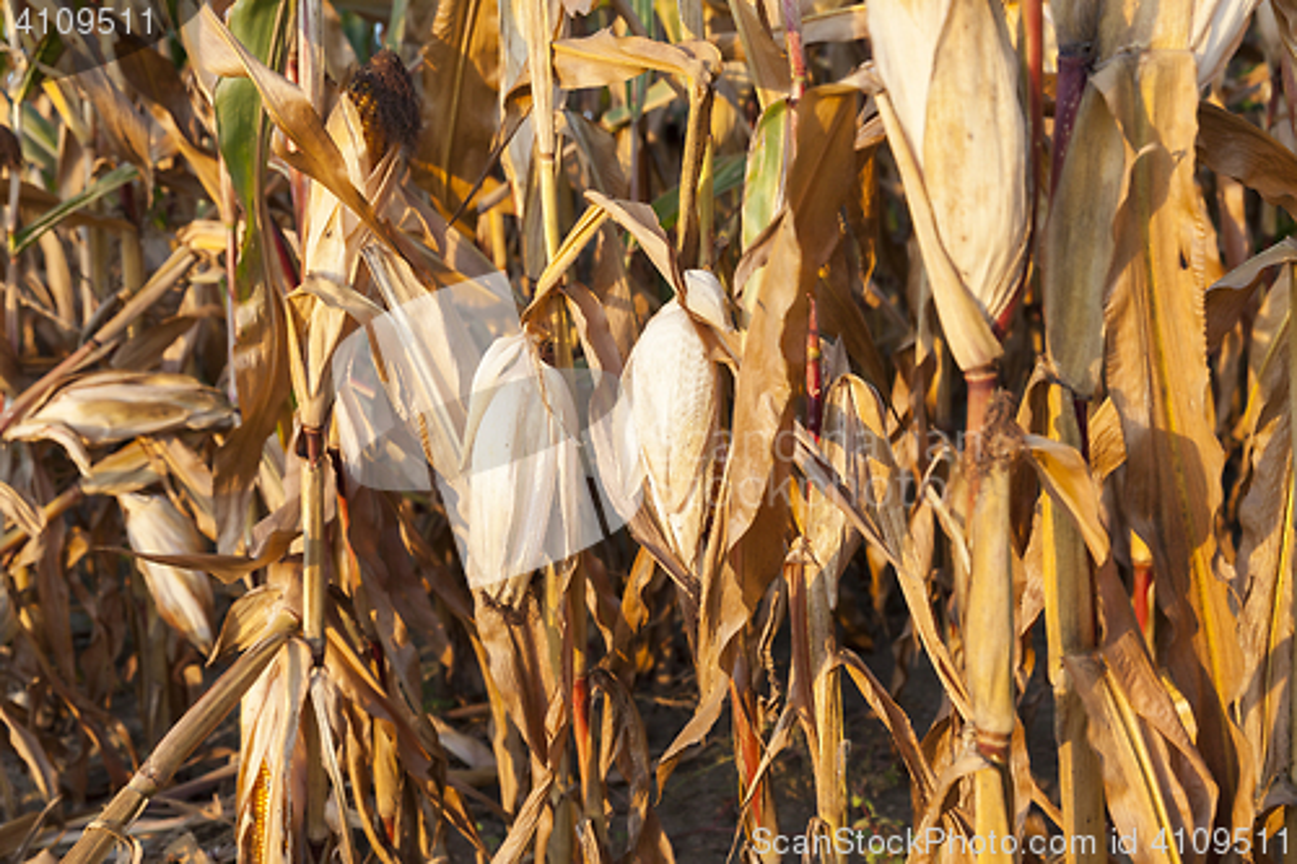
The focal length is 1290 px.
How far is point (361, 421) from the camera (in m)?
1.14
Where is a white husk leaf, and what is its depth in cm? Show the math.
Position in the image: (522, 465)
Edges: (520, 336), (522, 572)
Apparent size = sqrt((522 - 520)^2 + (572 - 336)^2) = 236 px
Physical size: about 17.3 cm
Depth = focal length * physical size / apparent size = 1290 * 17.3 / 236 = 94.6 cm
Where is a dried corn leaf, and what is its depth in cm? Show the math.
Position in the image: (1173, 390)
Edges: (1142, 58), (1230, 805)
Apparent size = sqrt((1230 - 1142)^2 + (805 - 58)^2) = 752 px
Physical size: about 49.8 cm
Depth = focal length * physical size / apparent size = 1290 * 49.8 / 752 = 85.4 cm
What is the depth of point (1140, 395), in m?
0.86
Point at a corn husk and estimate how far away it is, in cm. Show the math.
Position in the image: (678, 413)
Edges: (678, 556), (691, 271)
Apparent size = sqrt((691 - 678)^2 + (556 - 271)^2) = 285 px
Physical size: about 19.7 cm
Depth = focal length * physical size / apparent size = 1290 * 19.7 / 285 = 89.2 cm
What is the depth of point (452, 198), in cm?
125.6
